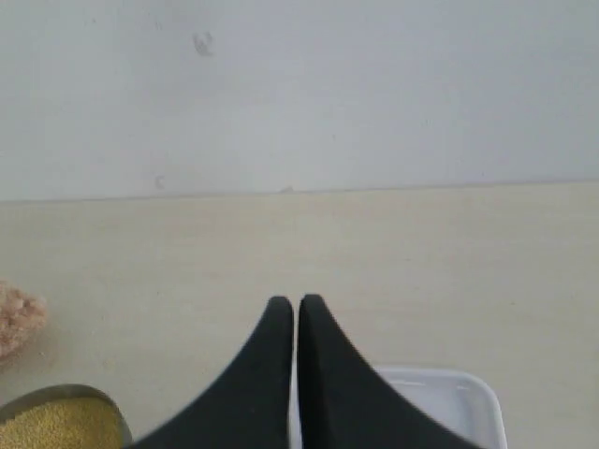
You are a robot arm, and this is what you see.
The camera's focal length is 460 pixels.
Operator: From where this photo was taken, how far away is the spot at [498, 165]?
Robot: Seen from the camera, the spot at [498, 165] lies at a depth of 65.3 cm.
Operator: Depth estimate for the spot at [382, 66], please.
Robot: The distance between the lens and the spot at [382, 66] is 59.9 cm.
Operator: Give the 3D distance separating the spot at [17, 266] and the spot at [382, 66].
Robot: As the crow flies, the spot at [17, 266] to the spot at [382, 66] is 58.2 cm.
